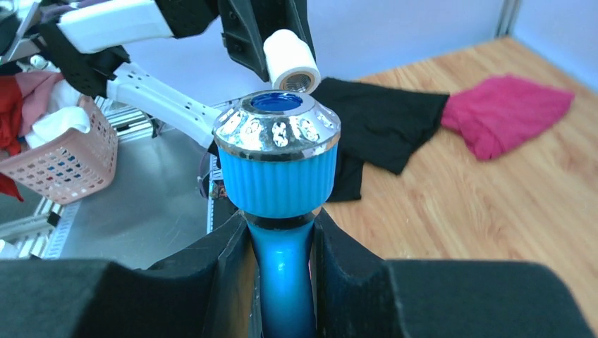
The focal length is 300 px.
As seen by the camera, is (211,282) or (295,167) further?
(295,167)

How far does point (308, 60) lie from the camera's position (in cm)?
22.1

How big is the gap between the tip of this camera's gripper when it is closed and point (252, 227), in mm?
43

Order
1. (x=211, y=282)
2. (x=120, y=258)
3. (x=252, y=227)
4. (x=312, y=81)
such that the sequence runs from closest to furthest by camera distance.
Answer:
(x=211, y=282) → (x=252, y=227) → (x=312, y=81) → (x=120, y=258)

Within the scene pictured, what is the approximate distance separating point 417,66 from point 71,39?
2.472ft

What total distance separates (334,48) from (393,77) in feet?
0.575

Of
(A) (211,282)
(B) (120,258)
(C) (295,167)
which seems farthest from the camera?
(B) (120,258)

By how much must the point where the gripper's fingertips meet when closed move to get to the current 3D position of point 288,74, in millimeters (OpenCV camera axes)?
(0, -86, 69)

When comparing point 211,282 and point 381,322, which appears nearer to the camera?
point 381,322

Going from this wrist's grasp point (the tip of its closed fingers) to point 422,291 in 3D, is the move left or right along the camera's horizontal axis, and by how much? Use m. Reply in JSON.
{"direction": "right", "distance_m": 0.019}

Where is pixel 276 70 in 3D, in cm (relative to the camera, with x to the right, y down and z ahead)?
(-1.5, -7.1, 22.2)

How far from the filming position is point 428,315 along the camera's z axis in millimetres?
30

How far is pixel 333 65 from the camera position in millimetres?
847

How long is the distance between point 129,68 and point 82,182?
34.4 cm

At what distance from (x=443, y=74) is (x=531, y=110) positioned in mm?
229

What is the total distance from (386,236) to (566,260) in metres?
0.248

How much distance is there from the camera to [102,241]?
0.635 metres

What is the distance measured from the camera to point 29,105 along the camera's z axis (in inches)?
25.81

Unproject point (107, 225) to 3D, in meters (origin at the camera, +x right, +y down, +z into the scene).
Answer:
(-0.416, 0.129, 0.663)

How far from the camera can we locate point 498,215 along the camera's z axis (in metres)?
0.494

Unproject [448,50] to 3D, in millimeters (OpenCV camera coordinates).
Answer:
(440, -340, 871)

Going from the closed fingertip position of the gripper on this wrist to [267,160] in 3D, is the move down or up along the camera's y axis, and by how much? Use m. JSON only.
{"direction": "up", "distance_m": 0.021}

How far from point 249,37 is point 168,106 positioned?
33.0 cm

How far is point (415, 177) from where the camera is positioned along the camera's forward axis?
0.578m

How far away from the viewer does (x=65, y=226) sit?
2.262 feet

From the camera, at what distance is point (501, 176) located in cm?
53.9

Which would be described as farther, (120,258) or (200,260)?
(120,258)
